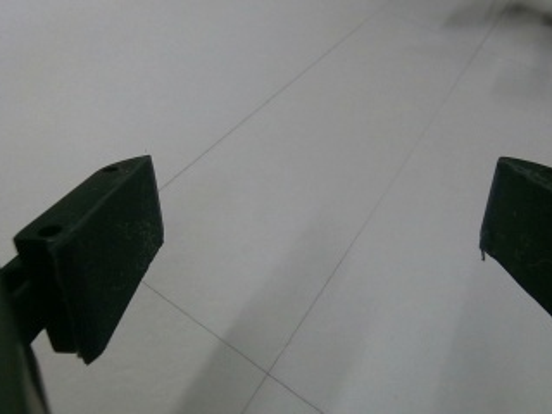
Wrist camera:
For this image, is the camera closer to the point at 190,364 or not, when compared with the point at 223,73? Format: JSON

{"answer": true}

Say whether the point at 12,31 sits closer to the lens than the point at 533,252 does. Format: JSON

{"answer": false}

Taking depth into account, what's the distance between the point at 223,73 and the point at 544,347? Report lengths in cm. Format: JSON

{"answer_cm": 23.2}

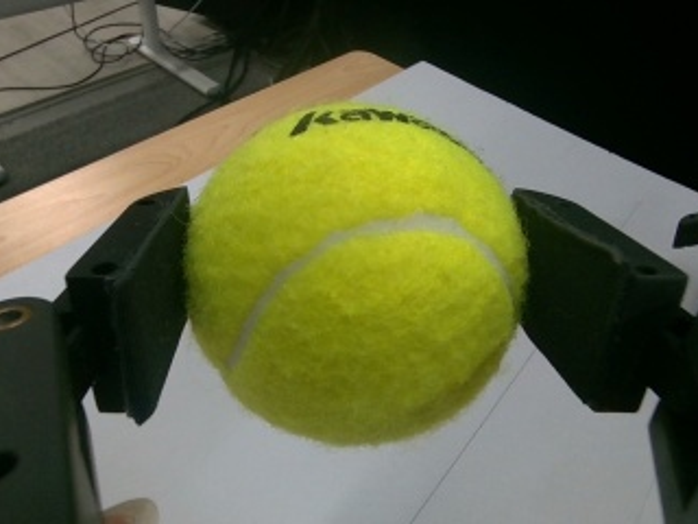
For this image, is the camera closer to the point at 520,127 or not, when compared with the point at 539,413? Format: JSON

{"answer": false}

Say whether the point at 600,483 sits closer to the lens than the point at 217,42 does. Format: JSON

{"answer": true}

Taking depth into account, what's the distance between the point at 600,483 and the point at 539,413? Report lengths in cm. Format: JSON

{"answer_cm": 4.8}

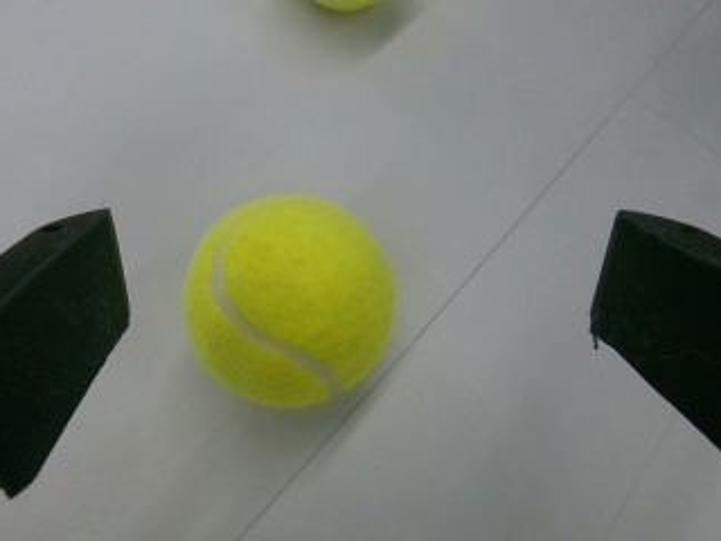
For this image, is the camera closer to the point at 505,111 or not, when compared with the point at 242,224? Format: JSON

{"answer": false}

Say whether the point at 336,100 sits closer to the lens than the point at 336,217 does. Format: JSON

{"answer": false}

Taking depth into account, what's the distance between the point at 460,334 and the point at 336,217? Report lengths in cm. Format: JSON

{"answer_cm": 8.0}

